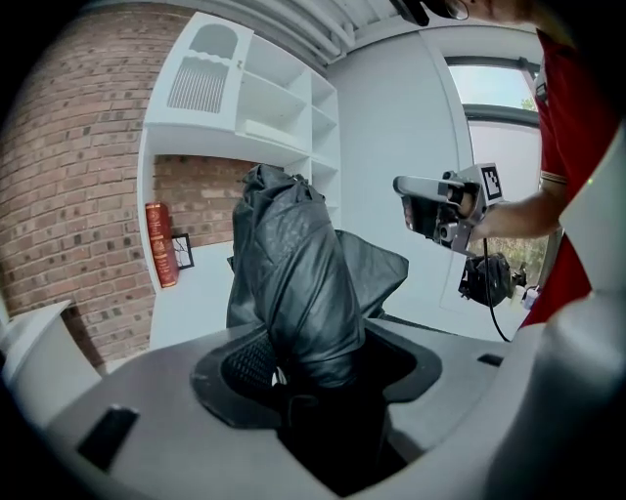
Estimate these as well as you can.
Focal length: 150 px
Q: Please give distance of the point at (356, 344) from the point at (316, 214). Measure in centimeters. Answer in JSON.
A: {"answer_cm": 9.4}
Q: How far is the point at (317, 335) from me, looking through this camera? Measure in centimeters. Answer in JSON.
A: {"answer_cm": 8.0}
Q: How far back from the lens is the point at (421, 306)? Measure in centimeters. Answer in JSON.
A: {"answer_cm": 95.8}
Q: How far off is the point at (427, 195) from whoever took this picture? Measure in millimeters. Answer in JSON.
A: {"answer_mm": 172}
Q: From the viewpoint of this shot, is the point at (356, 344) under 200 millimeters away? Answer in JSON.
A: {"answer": true}
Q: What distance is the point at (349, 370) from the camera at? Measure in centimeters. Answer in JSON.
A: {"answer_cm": 8.3}
